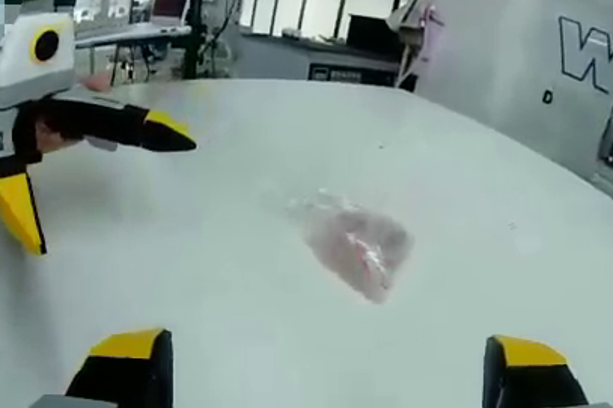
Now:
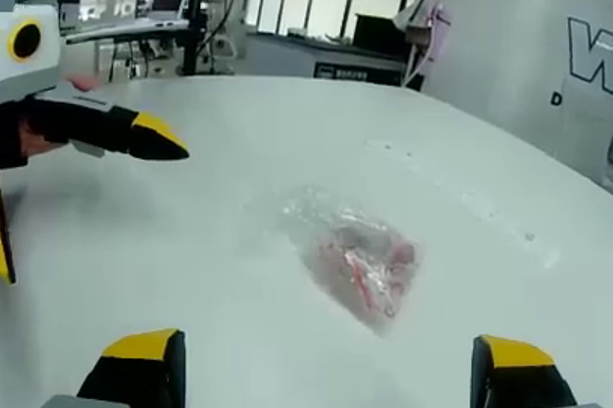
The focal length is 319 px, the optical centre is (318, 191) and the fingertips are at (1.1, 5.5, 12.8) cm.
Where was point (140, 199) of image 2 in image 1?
[150, 194]
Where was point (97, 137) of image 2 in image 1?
[111, 132]
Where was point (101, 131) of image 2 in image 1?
[116, 127]
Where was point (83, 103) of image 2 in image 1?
[98, 102]
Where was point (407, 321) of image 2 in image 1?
[400, 305]
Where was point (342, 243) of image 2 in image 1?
[343, 235]
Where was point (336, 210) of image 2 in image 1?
[335, 206]
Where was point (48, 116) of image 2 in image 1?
[65, 115]
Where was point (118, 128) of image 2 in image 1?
[131, 124]
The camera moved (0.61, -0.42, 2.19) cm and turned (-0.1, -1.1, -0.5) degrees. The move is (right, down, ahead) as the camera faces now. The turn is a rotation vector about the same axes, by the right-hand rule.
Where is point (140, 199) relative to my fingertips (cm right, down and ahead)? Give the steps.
Same point in image 1: (150, 194)
Lens distortion: too large to triangulate
Estimated depth ≈ 24.1 cm
Right of the camera ≈ -15.1 cm
Down from the camera ≈ 0.7 cm
Offset = (right, down, depth) − fingertips = (-15.1, 0.7, 24.1) − (1.1, 5.5, 12.8) = (-16.2, -4.8, 11.3) cm
Would the fingertips close on that exact spot? no
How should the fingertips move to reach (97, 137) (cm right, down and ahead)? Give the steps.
Same point in image 1: (111, 132)
Lens distortion: too large to triangulate
Estimated depth ≈ 19.7 cm
Right of the camera ≈ -16.8 cm
Down from the camera ≈ -4.1 cm
Offset = (right, down, depth) − fingertips = (-16.8, -4.1, 19.7) − (1.1, 5.5, 12.8) = (-17.9, -9.6, 6.9) cm
Would the fingertips close on that exact spot? no
